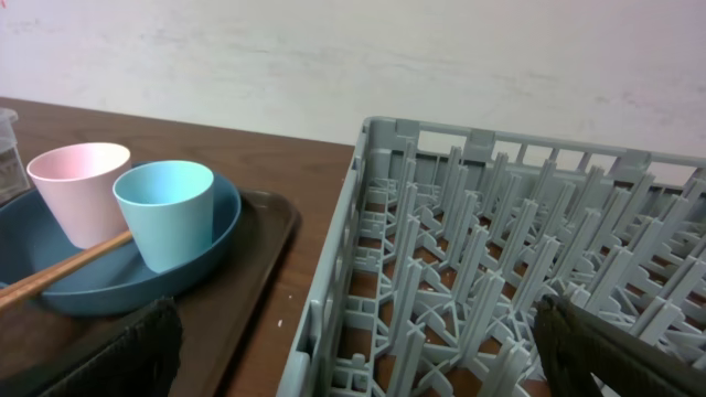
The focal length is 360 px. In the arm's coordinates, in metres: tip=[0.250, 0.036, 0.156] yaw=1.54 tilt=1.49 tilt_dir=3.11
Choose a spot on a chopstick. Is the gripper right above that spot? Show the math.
Chopstick: pixel (33, 285)
Spot straight below the gripper: below the picture
Gap right in the picture ≈ -0.200 m
Gap up in the picture ≈ 0.105 m
Picture right, in the arm's axes = (cos(yaw), sin(yaw)) = (cos(1.54), sin(1.54)) = (0.031, 1.000)
Picture up, in the arm's axes = (-sin(yaw), cos(yaw)) = (-1.000, 0.031)
Move = gap right · picture right + gap up · picture up = -0.200 · (0.031, 1.000) + 0.105 · (-1.000, 0.031) = (-0.111, -0.197) m
Goal = tip + move = (0.250, 0.036) + (-0.111, -0.197) = (0.139, -0.161) m
Distance to move = √((-0.111)² + (-0.197)²) = 0.226 m
Lined up (within 0.02 m)? 0.226 ≥ 0.02, so no
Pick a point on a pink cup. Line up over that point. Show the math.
Pink cup: pixel (84, 204)
Spot straight below the gripper: below the picture
Gap right in the picture ≈ -0.220 m
Gap up in the picture ≈ 0.190 m
Picture right, in the arm's axes = (cos(yaw), sin(yaw)) = (cos(1.54), sin(1.54)) = (0.031, 1.000)
Picture up, in the arm's axes = (-sin(yaw), cos(yaw)) = (-1.000, 0.031)
Move = gap right · picture right + gap up · picture up = -0.220 · (0.031, 1.000) + 0.190 · (-1.000, 0.031) = (-0.197, -0.214) m
Goal = tip + move = (0.250, 0.036) + (-0.197, -0.214) = (0.053, -0.178) m
Distance to move = √((-0.197)² + (-0.214)²) = 0.291 m
Lined up to begin with (within 0.02 m)? 0.291 ≥ 0.02, so no
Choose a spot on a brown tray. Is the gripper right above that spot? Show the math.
Brown tray: pixel (216, 307)
Spot straight below the gripper: below the picture
Gap right in the picture ≈ -0.104 m
Gap up in the picture ≈ 0.150 m
Picture right, in the arm's axes = (cos(yaw), sin(yaw)) = (cos(1.54), sin(1.54)) = (0.031, 1.000)
Picture up, in the arm's axes = (-sin(yaw), cos(yaw)) = (-1.000, 0.031)
Move = gap right · picture right + gap up · picture up = -0.104 · (0.031, 1.000) + 0.150 · (-1.000, 0.031) = (-0.153, -0.099) m
Goal = tip + move = (0.250, 0.036) + (-0.153, -0.099) = (0.097, -0.063) m
Distance to move = √((-0.153)² + (-0.099)²) = 0.182 m
Lined up (within 0.02 m)? 0.182 ≥ 0.02, so no
